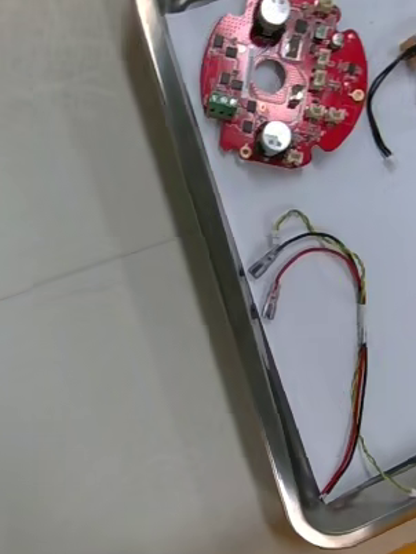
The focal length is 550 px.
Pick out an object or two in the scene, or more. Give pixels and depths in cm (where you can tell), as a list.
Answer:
- shiny metal tray (200, 161): 27.5 cm
- short black cable (371, 117)
- round red circuit board (280, 77): 31.0 cm
- light table (8, 228): 27.7 cm

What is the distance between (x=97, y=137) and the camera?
290 millimetres

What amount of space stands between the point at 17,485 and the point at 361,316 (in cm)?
22.3

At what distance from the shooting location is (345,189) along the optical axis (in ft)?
1.08

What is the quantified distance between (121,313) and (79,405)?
5.6cm

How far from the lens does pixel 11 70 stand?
0.28m

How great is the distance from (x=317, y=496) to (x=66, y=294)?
0.20 metres

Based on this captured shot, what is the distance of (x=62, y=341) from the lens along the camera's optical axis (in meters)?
0.29

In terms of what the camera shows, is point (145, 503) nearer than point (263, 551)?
Yes

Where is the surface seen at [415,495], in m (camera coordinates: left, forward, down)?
(-0.126, 0.326, 0.133)

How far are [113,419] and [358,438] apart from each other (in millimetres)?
156

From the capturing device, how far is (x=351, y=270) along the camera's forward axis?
333 millimetres

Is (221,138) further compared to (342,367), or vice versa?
(342,367)

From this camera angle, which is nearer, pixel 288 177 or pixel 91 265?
pixel 91 265

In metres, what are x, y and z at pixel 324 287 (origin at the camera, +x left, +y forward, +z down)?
(-0.069, 0.330, 0.007)

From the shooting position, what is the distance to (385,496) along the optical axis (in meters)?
0.33

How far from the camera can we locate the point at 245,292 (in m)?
0.29

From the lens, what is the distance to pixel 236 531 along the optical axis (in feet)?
1.07
